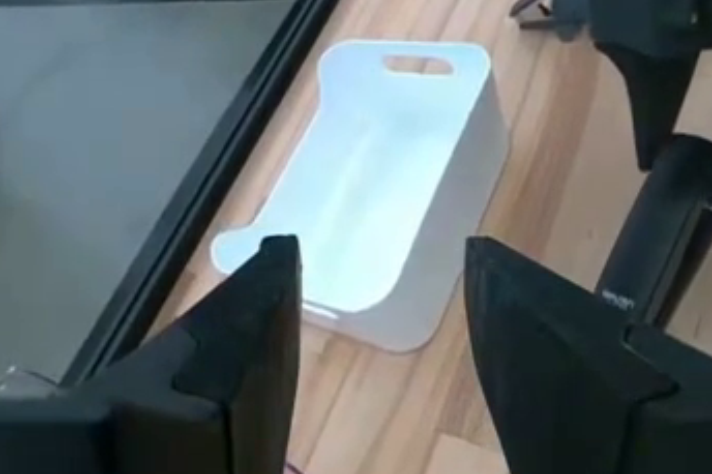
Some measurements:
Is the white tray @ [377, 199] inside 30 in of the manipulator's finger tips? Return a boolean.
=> True
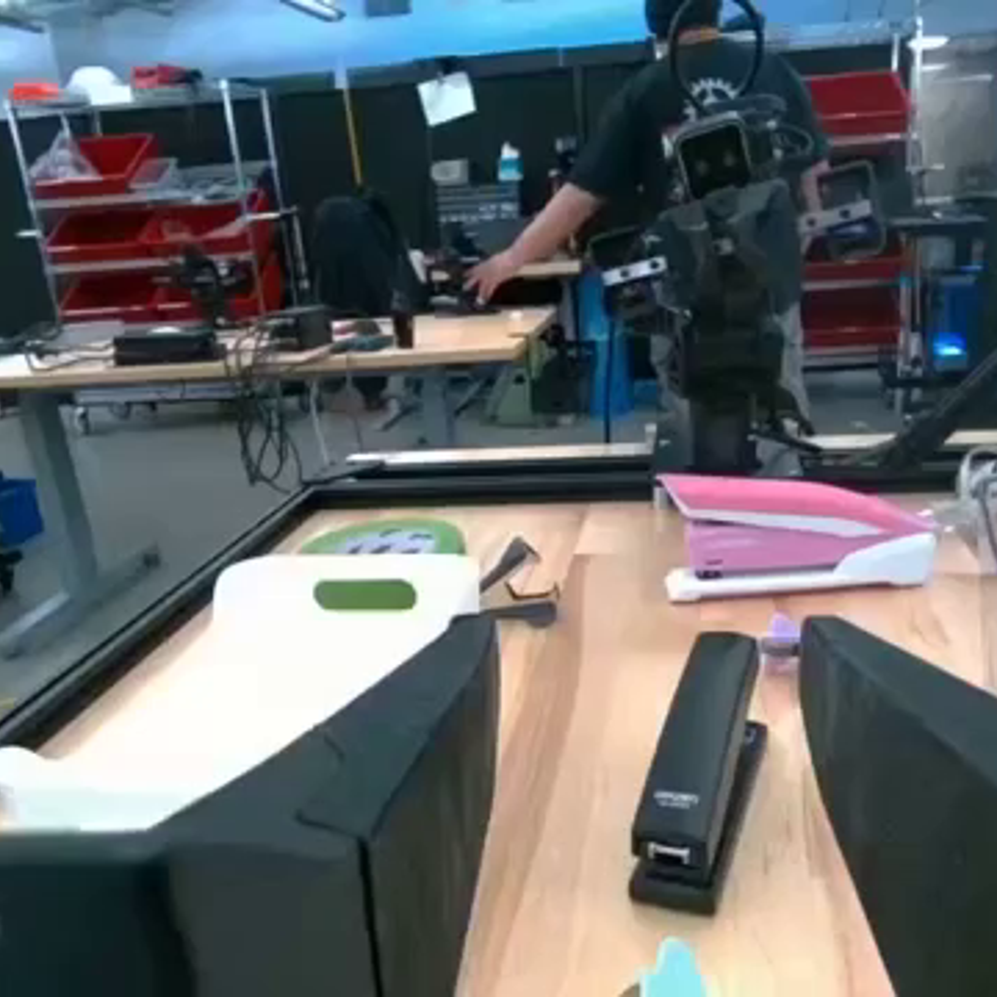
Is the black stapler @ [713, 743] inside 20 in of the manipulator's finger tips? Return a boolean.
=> True
